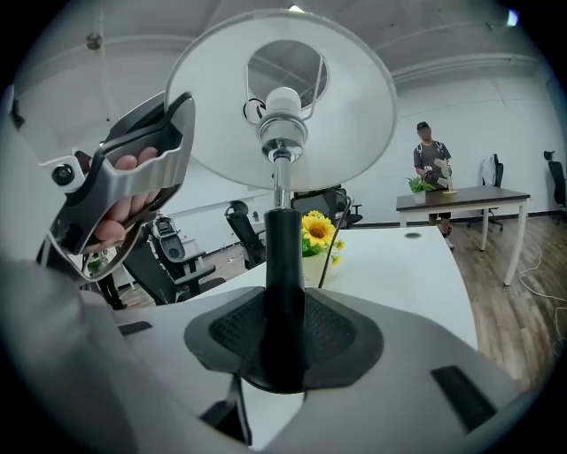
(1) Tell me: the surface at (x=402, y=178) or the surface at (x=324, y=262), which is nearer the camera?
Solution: the surface at (x=324, y=262)
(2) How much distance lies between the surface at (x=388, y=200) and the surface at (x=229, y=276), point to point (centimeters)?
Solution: about 351 cm
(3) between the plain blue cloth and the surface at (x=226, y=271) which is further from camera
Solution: There isn't a plain blue cloth in this view.
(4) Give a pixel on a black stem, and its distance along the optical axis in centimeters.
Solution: (x=284, y=256), 9 cm
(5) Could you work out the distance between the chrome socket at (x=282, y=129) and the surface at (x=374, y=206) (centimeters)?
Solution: about 325 cm
